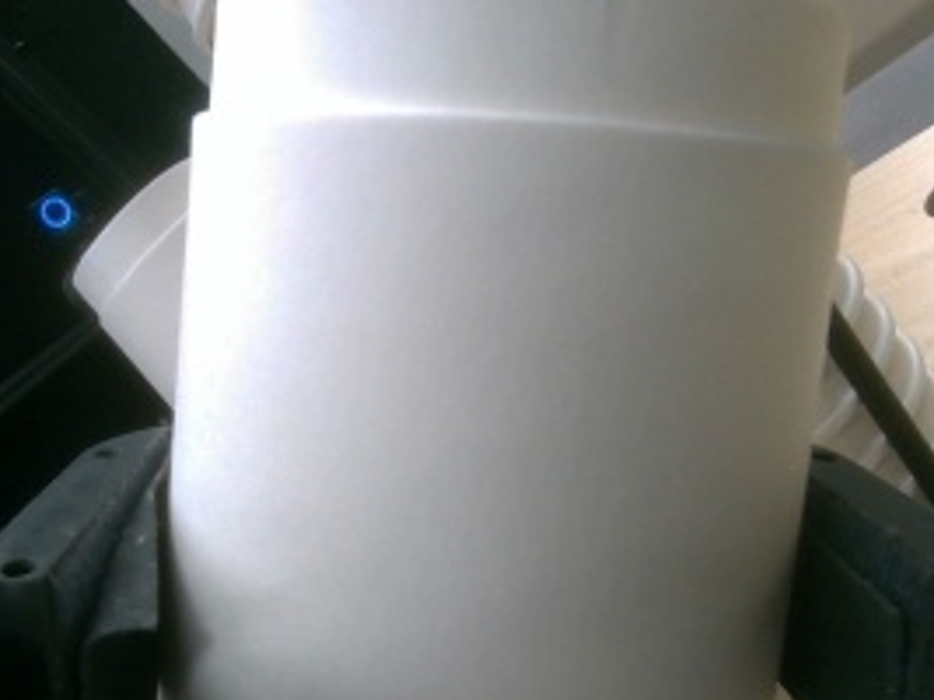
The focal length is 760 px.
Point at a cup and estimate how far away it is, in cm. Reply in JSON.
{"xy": [498, 474], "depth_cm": 6.1}
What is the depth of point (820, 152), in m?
0.063
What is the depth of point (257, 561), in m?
0.068
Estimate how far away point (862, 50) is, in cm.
137.7
